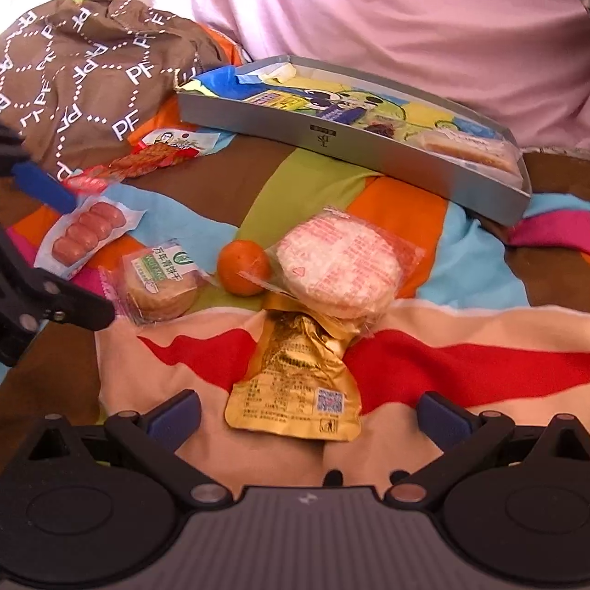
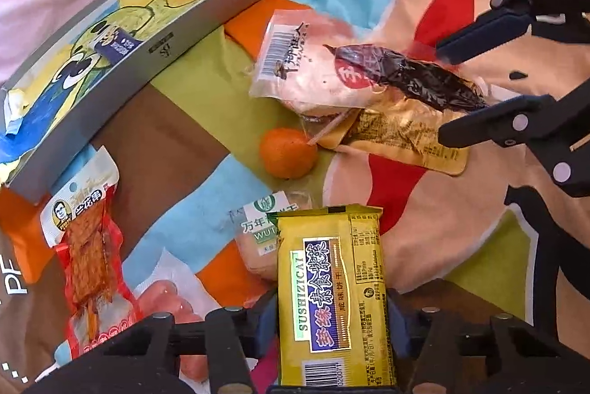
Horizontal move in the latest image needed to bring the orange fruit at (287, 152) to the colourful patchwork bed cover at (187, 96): left.
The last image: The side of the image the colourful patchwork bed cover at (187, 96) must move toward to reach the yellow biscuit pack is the right.
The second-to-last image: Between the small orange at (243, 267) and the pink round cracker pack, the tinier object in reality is the small orange.
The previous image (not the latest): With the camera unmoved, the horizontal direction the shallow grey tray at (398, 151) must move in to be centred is left.
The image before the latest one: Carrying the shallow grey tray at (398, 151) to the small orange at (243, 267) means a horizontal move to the left in the frame.
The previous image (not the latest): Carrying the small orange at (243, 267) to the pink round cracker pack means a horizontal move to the right in the frame.
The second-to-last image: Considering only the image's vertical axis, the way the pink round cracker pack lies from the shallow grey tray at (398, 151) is down.
